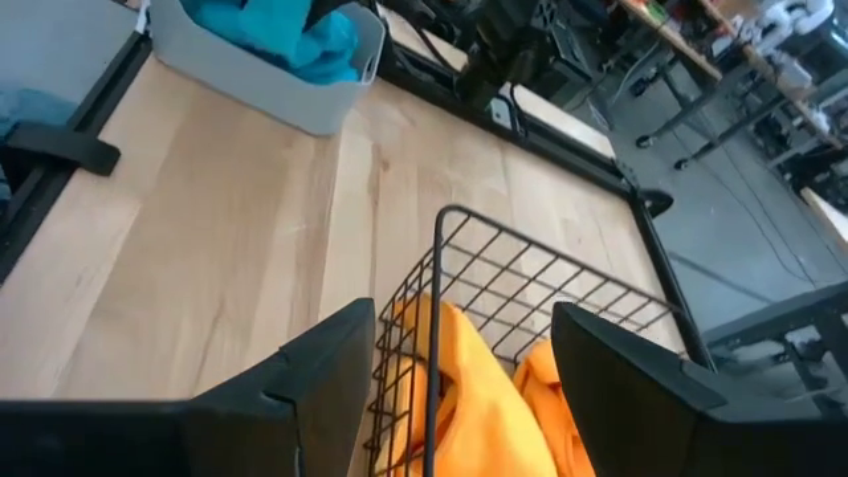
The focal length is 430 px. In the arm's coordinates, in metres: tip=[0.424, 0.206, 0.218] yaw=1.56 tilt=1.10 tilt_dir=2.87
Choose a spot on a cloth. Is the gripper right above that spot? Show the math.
Cloth: pixel (537, 375)
Going straight down, the gripper lands at: (277, 472)
Gap right in the picture ≈ 0.173 m
Gap up in the picture ≈ 0.075 m
Picture right, in the arm's axes = (cos(yaw), sin(yaw)) = (cos(1.56), sin(1.56)) = (0.011, 1.000)
Picture up, in the arm's axes = (-sin(yaw), cos(yaw)) = (-1.000, 0.011)
Move = gap right × picture right + gap up × picture up = 0.173 × (0.011, 1.000) + 0.075 × (-1.000, 0.011) = (-0.073, 0.174) m
New position = tip + move = (0.424, 0.206) + (-0.073, 0.174) = (0.351, 0.380) m
Length of the move = √((-0.073)² + 0.174²) = 0.189 m
Lined up (within 0.02 m)? 0.189 ≥ 0.02, so no
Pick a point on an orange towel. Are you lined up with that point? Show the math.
Orange towel: pixel (490, 444)
Going straight down, the gripper lands at: (277, 472)
Gap right in the picture ≈ 0.104 m
Gap up in the picture ≈ 0.011 m
Picture right, in the arm's axes = (cos(yaw), sin(yaw)) = (cos(1.56), sin(1.56)) = (0.011, 1.000)
Picture up, in the arm's axes = (-sin(yaw), cos(yaw)) = (-1.000, 0.011)
Move = gap right × picture right + gap up × picture up = 0.104 × (0.011, 1.000) + 0.011 × (-1.000, 0.011) = (-0.010, 0.104) m
New position = tip + move = (0.424, 0.206) + (-0.010, 0.104) = (0.414, 0.310) m
Length of the move = √((-0.010)² + 0.104²) = 0.104 m
Lined up (within 0.02 m)? 0.104 ≥ 0.02, so no
